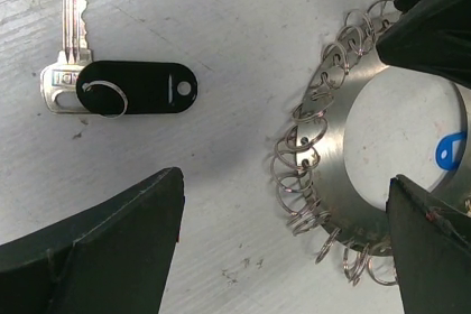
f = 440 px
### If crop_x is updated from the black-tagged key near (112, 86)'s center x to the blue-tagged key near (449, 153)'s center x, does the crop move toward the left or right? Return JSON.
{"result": "right"}

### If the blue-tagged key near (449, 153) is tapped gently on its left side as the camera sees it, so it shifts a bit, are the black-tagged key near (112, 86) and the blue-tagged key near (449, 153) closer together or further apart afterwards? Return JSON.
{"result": "further apart"}

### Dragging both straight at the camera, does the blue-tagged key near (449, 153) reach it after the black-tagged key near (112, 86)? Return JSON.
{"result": "yes"}

